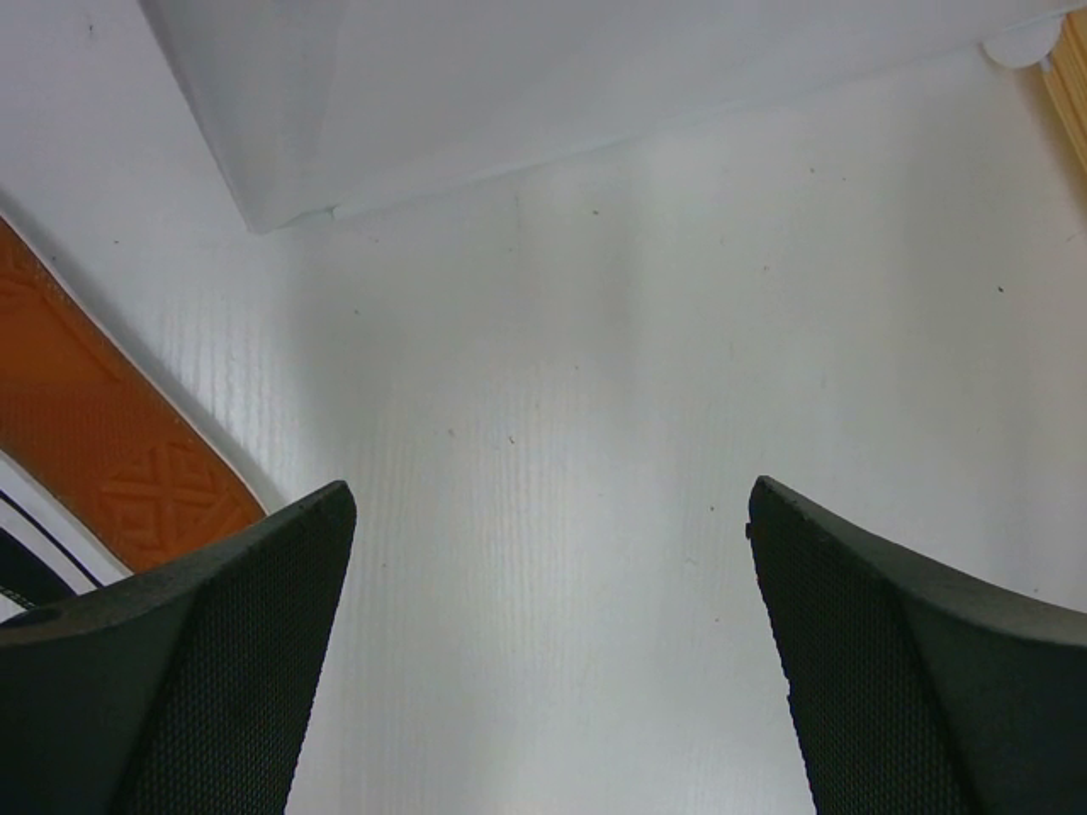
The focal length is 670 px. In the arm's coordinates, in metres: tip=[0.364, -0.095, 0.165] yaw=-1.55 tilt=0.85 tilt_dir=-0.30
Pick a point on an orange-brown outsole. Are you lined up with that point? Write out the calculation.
Orange-brown outsole: pixel (102, 425)
Going straight down, the gripper lands at: (431, 424)
Error right in the picture ~ -0.115 m
Error up in the picture ~ 0.008 m
Picture right, in the arm's axes = (cos(yaw), sin(yaw)) = (cos(-1.55), sin(-1.55)) = (0.021, -1.000)
Picture up, in the arm's axes = (-sin(yaw), cos(yaw)) = (1.000, 0.021)
Move = error right * picture right + error up * picture up = -0.115 * (0.021, -1.000) + 0.008 * (1.000, 0.021) = (0.006, 0.115) m
New position = tip + move = (0.364, -0.095) + (0.006, 0.115) = (0.370, 0.020) m
Length of the move = sqrt(0.006**2 + 0.115**2) = 0.115 m
Lined up (within 0.02 m)? 0.115 >= 0.02, so no
